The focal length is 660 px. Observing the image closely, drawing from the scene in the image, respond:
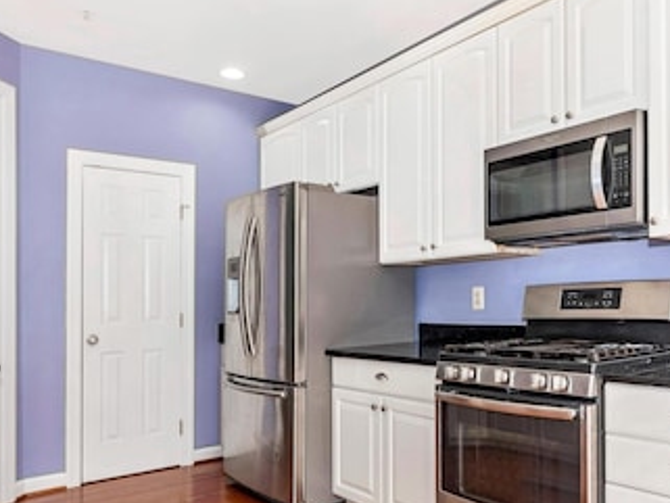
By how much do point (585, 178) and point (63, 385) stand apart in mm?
3361

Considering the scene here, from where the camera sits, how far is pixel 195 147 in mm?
4829

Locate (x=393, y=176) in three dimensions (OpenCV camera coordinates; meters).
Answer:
(0.33, -0.40, 3.58)

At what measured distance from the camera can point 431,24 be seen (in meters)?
3.73

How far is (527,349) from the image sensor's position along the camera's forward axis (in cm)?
246

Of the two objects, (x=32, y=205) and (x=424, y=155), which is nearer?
(x=424, y=155)

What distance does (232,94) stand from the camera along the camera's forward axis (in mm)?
5004

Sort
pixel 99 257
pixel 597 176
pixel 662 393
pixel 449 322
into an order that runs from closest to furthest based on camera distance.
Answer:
pixel 662 393 < pixel 597 176 < pixel 449 322 < pixel 99 257

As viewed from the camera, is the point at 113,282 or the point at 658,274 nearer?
the point at 658,274

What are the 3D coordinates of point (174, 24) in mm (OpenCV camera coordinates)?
(-845, -1228, 3908)

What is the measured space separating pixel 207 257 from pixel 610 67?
311 cm

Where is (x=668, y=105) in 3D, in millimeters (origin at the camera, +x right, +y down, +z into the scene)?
(1170, -511, 2197)

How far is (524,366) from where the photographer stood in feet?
7.46

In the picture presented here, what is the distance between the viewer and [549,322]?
292 cm

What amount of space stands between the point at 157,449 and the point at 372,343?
5.87 ft

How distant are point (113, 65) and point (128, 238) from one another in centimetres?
111

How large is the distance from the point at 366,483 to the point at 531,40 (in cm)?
222

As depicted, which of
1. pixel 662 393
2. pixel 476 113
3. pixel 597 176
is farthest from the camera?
pixel 476 113

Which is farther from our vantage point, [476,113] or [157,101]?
[157,101]

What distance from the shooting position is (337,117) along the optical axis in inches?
161

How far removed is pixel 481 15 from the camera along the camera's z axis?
302 cm

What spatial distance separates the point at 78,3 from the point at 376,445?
2.72 m

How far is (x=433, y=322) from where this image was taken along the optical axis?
12.4 ft
